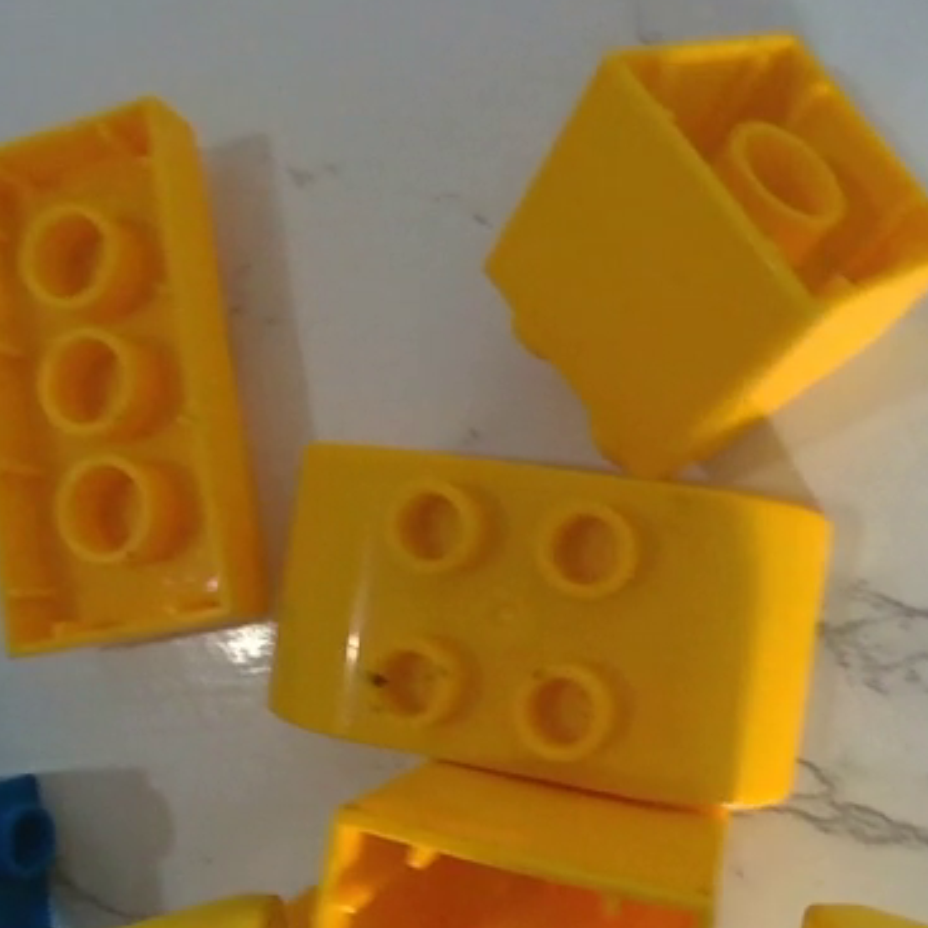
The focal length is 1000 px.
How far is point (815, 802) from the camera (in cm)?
11.3
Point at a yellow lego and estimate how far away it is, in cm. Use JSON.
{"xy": [719, 233], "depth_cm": 8.7}
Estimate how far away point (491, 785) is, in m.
0.099
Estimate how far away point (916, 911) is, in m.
0.111
